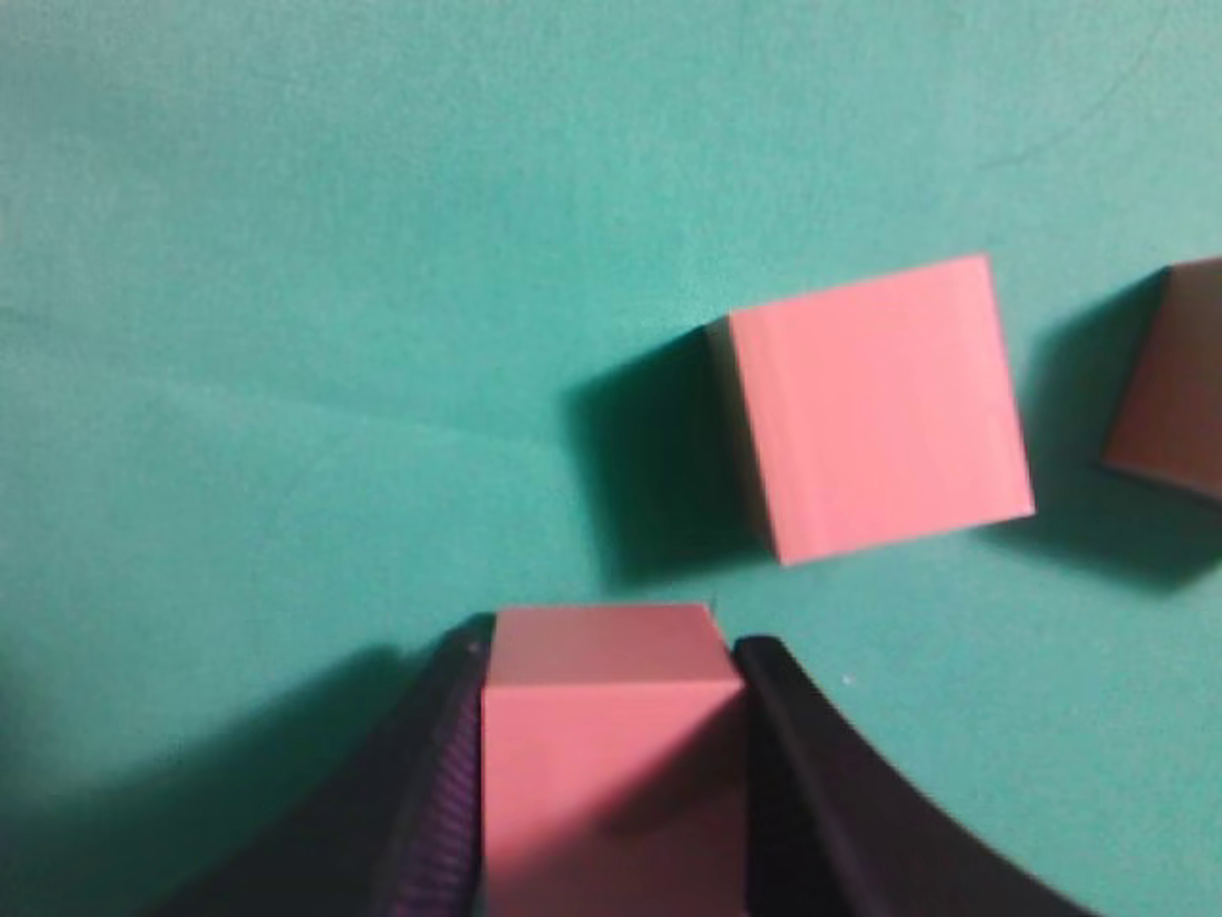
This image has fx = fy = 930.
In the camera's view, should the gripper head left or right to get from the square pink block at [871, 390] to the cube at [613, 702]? left
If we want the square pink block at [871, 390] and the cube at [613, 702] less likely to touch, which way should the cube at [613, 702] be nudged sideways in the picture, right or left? left
